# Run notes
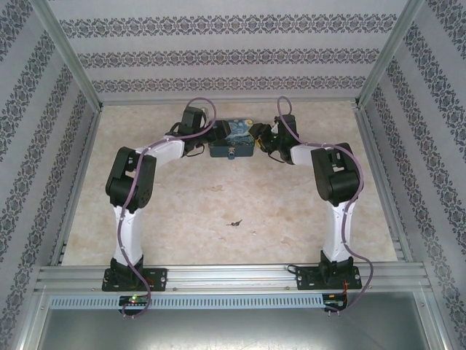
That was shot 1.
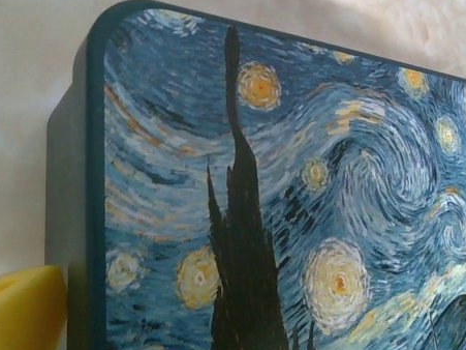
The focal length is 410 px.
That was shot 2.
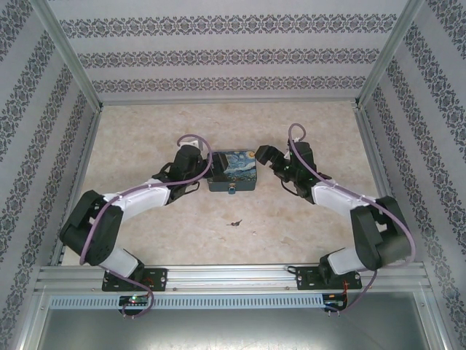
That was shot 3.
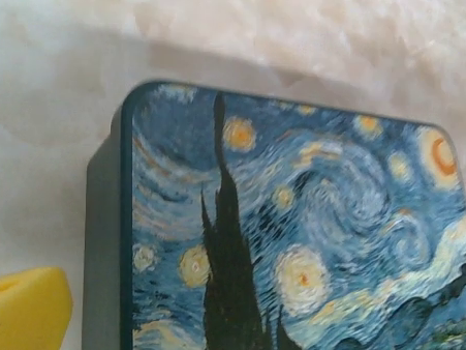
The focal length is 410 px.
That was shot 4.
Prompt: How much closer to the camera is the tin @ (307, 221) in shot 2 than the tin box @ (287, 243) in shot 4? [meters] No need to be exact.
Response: 0.04 metres

